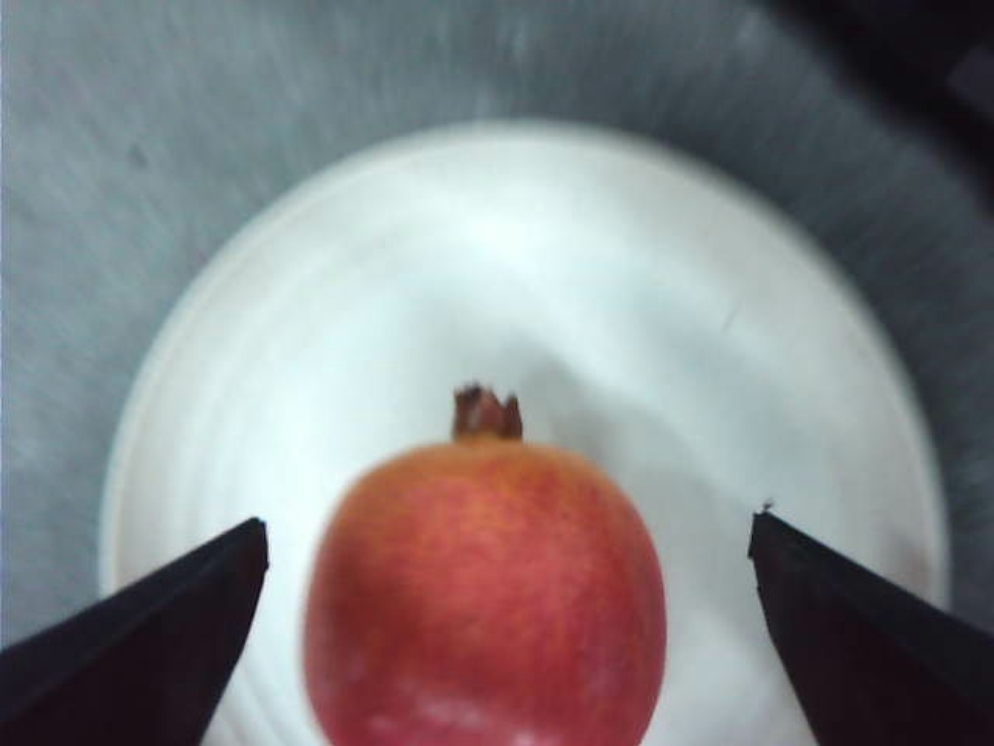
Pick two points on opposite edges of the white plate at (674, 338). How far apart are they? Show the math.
Real size ≈ 20.3 cm
Edges: (118, 434), (923, 434)
Size in pixels = 923 − 118 = 805 px
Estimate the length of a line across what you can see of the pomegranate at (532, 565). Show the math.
Real size ≈ 6.1 cm
Edges: (316, 565), (657, 565)
Size in pixels = 657 − 316 = 341 px
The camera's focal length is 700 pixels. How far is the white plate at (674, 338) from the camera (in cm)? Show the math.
Depth = focal length × real size / size in pixels = 700 × 20.3 / 805 = 17.7 cm
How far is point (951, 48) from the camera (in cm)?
16.5
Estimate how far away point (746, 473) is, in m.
0.179
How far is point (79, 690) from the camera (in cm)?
7.5
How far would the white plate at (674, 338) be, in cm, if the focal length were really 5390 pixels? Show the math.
Depth = focal length × real size / size in pixels = 5390 × 20.3 / 805 = 135.9 cm
